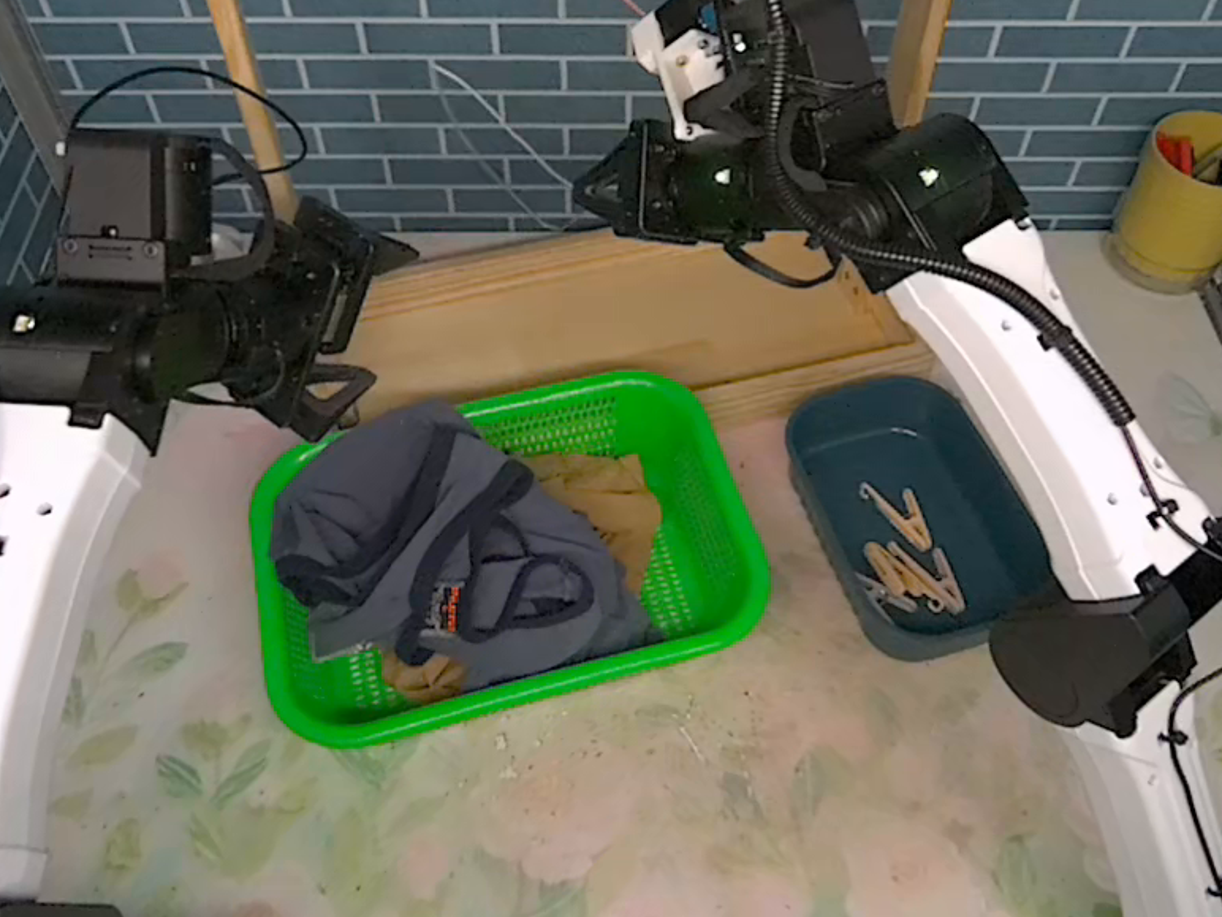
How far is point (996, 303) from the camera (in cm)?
54.4
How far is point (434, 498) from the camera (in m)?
0.86
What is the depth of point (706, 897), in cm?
82.5
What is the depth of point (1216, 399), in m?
1.11
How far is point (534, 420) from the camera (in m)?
0.99
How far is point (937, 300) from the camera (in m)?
0.54
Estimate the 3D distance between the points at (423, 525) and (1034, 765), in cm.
49.8
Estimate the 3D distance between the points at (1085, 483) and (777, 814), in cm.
44.2
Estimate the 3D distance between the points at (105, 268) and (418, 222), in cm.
73.1
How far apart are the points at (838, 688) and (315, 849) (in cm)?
41.4
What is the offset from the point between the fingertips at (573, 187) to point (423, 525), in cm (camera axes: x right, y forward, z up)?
-11.2, 8.3, -23.1
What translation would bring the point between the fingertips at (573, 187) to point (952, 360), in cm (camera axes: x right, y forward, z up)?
19.0, -19.6, -10.9
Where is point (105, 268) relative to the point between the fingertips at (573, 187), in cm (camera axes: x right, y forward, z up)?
-20.5, -22.2, -6.7
